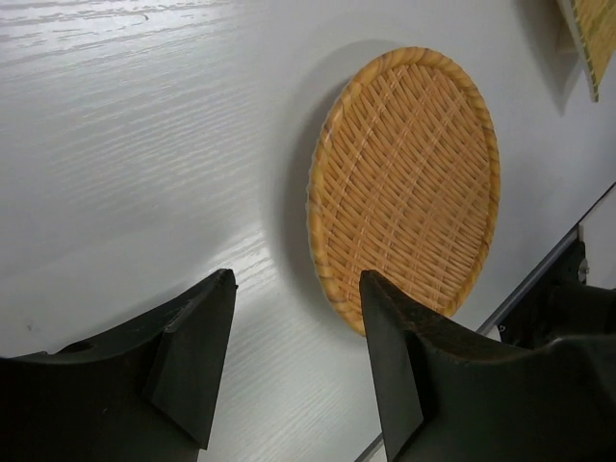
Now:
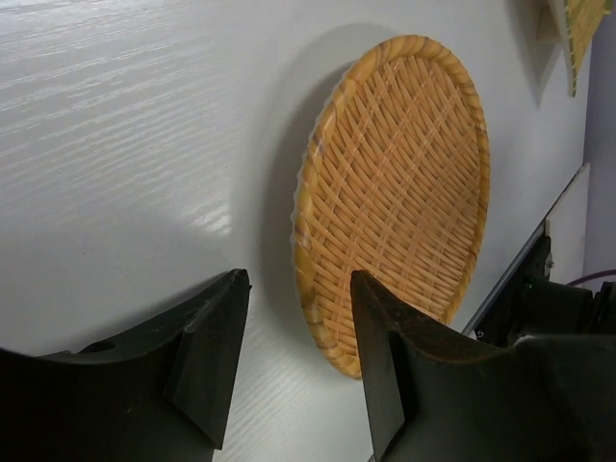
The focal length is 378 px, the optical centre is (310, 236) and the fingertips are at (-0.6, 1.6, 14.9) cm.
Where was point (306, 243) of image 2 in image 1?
[318, 210]
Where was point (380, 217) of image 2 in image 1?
[390, 201]
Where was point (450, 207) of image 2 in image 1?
[461, 198]
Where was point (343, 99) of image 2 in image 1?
[349, 98]
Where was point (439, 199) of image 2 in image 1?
[449, 190]
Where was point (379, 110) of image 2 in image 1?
[386, 109]
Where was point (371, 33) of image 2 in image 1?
[378, 47]
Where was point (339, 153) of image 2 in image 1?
[348, 141]
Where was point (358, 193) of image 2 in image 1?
[368, 178]
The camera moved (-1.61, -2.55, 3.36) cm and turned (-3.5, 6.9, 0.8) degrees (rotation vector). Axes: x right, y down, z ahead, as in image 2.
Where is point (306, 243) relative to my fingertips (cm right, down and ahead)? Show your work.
Match in image 1: (318, 210)
Lens distortion: small
Without the rotation = (318, 210) rotated by (3.5, -6.9, -0.8) degrees = (272, 187)
Parallax in y = 187 - 243 = -56 px
Pixels from centre = 187 - 236 = -49 px
Depth = (focal length * move down - pixels from centre * move ahead) / parallax = (378 * (-2.55) - (-49) * 3.36) / (-56) = (-963.9 - (-164.64)) / (-56) = -799.26 / (-56) = 14.3 cm
Right of the camera = (x - centre x) * depth / focal length = (306 - 310) * 14.3 / 378 = -0.2 cm
Down from the camera = (y - centre y) * depth / focal length = (243 - 236) * 14.3 / 378 = 0.3 cm
From the fingertips = (right, down, depth) - fingertips = (-0.2, 0.3, 14.3) - (-0.6, 1.6, 14.9) = (0.4, -1.3, -0.6) cm
Between the fingers? maybe
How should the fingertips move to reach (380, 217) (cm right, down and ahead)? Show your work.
Match in image 1: (390, 201)
Lens distortion: small
Without the rotation = (390, 201) rotated by (3.5, -6.9, -0.8) degrees = (343, 178)
Parallax in y = 178 - 217 = -39 px
Pixels from centre = 178 - 236 = -58 px
Depth = (focal length * move down - pixels from centre * move ahead) / parallax = (378 * (-2.55) - (-58) * 3.36) / (-39) = (-963.9 - (-194.88)) / (-39) = -769.02 / (-39) = 19.7 cm
Right of the camera = (x - centre x) * depth / focal length = (380 - 310) * 19.7 / 378 = 3.6 cm
Down from the camera = (y - centre y) * depth / focal length = (217 - 236) * 19.7 / 378 = -1.0 cm
From the fingertips = (right, down, depth) - fingertips = (3.6, -1.0, 19.7) - (-0.6, 1.6, 14.9) = (4.2, -2.6, 4.8) cm
Between the fingers? no
